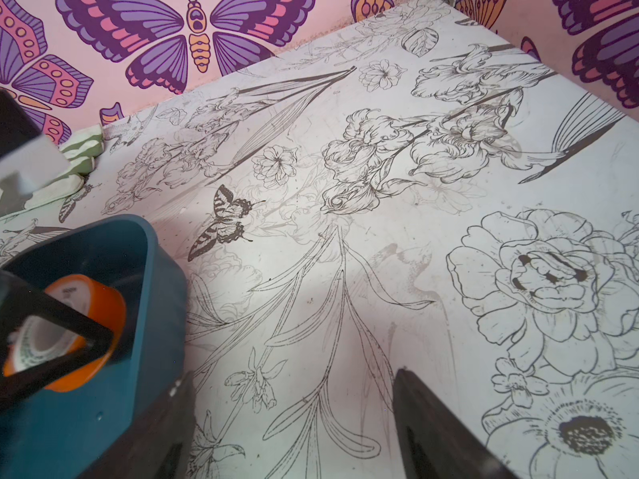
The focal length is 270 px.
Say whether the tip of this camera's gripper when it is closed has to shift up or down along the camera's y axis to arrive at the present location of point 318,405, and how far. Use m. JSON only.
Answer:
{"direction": "down", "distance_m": 0.050}

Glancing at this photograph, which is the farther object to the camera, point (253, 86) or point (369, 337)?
point (253, 86)

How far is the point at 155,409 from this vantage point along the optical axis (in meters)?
0.072

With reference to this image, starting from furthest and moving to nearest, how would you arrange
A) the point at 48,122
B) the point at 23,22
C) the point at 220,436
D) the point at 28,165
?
the point at 48,122, the point at 23,22, the point at 220,436, the point at 28,165

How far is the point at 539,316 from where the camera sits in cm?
18.2

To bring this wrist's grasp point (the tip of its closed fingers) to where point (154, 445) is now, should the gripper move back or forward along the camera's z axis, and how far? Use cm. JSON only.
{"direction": "back", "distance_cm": 2.8}

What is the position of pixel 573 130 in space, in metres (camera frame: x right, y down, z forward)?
(0.214, -0.087, 0.250)

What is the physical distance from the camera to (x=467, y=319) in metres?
0.187

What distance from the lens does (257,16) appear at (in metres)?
0.425

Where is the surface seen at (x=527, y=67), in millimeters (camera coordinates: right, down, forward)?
(215, -168, 302)

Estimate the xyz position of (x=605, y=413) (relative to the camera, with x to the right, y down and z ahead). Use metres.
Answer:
(0.145, 0.083, 0.155)

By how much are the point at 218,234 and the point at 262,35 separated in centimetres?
36.7

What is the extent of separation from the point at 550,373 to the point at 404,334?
0.077m

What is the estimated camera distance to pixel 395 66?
35.0 centimetres

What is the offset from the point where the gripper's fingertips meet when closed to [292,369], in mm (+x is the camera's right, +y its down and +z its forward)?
(-11, 35, 92)

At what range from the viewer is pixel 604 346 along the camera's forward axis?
0.169 metres

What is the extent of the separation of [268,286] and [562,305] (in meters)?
0.198

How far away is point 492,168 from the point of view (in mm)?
245

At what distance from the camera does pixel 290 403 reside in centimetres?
17.7

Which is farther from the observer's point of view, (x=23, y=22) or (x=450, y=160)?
(x=23, y=22)

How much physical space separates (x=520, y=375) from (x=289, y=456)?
0.466 ft

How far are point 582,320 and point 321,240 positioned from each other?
0.172m

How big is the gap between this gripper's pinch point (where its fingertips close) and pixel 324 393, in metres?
0.094

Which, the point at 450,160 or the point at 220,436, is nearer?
the point at 220,436

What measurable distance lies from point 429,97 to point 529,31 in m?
0.185

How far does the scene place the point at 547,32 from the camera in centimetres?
34.6

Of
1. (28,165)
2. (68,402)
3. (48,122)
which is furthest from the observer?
(48,122)
